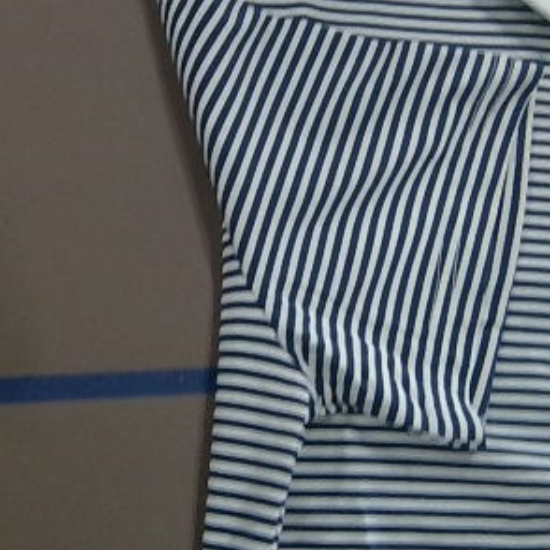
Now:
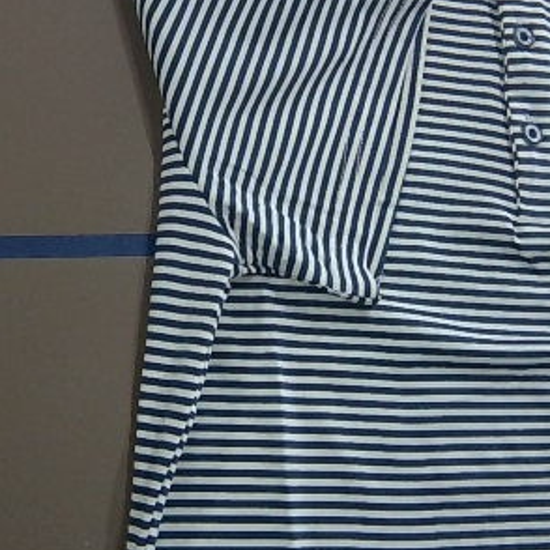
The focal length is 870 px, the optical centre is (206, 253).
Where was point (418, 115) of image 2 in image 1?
[524, 217]
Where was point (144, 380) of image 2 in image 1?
[206, 546]
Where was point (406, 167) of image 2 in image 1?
[513, 279]
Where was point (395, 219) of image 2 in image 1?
[501, 342]
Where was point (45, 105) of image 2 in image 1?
[90, 221]
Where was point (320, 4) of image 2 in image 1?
[404, 93]
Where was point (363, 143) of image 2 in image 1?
[460, 253]
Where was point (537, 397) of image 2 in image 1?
out of view
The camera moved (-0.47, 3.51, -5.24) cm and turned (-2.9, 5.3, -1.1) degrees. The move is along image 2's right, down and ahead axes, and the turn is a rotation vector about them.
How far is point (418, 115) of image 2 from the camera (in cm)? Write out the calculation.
Same point in image 1: (524, 217)
Lens distortion: small
Corrected for the turn = (524, 217) rotated by (2.9, -5.3, 1.1) degrees = (437, 180)
Parallax in y = 180 - 115 = 65 px
Pixels from centre = 180 - 253 = -73 px
Depth = (focal length · move down - pixels from centre · move ahead) / parallax = (870 · 3.51 - (-73) · (-5.24)) / 65 = (3053.7 - 382.52) / 65 = 2671.18 / 65 = 41.1 cm
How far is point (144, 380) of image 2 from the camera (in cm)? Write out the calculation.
Same point in image 1: (206, 546)
Lens distortion: small
Corrected for the turn = (206, 546) rotated by (2.9, -5.3, 1.1) degrees = (121, 498)
Parallax in y = 498 - 380 = 118 px
Pixels from centre = 498 - 253 = 245 px
Depth = (focal length · move down - pixels from centre · move ahead) / parallax = (870 · 3.51 - 245 · (-5.24)) / 118 = (3053.7 - (-1283.8)) / 118 = 4337.5 / 118 = 36.8 cm
